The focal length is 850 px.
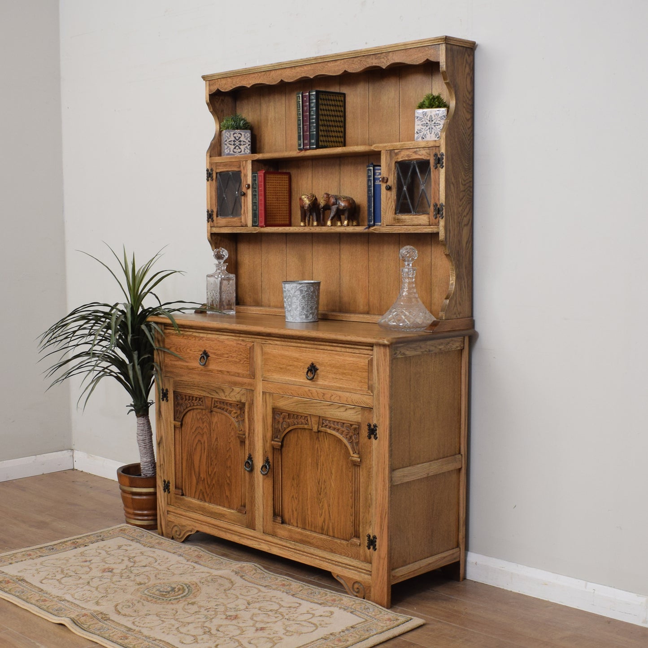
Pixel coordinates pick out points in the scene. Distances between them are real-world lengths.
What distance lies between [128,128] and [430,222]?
2138 mm

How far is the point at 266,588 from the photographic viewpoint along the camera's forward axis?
3.06m

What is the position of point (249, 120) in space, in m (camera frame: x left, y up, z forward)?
(0.33, 0.91, 3.79)

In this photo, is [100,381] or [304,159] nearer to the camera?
[304,159]

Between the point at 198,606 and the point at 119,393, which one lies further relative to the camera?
the point at 119,393

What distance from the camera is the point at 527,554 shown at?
308 centimetres

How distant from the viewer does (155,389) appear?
3.67 meters

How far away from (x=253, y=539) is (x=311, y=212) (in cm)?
132

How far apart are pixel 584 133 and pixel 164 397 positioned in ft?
6.52

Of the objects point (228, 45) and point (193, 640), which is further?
point (228, 45)

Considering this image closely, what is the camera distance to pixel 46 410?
4.85 m

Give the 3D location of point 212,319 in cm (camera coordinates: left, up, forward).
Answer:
(46, 2, 352)

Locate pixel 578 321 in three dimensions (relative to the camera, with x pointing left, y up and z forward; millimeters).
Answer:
(-867, 9, 2891)

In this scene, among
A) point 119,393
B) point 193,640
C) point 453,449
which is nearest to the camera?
point 193,640

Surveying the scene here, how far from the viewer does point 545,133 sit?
2918mm

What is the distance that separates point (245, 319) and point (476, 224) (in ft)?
3.40

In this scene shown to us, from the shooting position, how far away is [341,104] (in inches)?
134

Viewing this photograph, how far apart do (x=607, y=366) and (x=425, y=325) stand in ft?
2.08

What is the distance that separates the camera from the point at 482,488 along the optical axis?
125 inches

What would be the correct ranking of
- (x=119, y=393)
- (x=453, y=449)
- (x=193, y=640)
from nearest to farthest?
(x=193, y=640) → (x=453, y=449) → (x=119, y=393)

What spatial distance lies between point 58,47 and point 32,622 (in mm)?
3270

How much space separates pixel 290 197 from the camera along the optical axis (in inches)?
143

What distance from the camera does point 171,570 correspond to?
3232 millimetres
